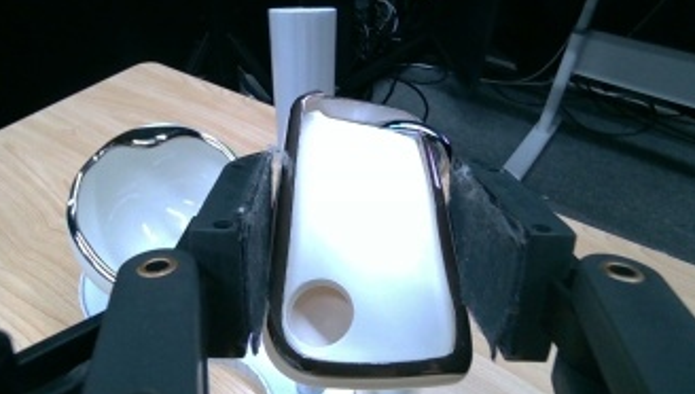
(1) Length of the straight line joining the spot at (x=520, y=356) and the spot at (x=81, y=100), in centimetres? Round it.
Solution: 65 centimetres
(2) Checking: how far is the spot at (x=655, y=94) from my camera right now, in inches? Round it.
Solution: 56 inches
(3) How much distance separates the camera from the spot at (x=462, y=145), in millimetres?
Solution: 1648 millimetres
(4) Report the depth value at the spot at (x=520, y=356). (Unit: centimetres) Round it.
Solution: 8 centimetres
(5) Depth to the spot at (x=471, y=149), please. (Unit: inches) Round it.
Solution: 64 inches
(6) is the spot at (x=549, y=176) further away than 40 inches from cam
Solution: Yes
